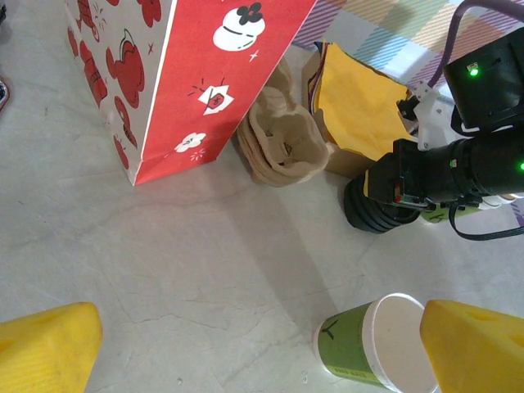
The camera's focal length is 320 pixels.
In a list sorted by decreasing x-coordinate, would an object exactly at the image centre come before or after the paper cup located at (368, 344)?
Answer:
After.
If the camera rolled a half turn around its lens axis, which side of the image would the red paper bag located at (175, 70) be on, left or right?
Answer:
Right.
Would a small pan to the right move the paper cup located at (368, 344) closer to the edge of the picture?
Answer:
No.
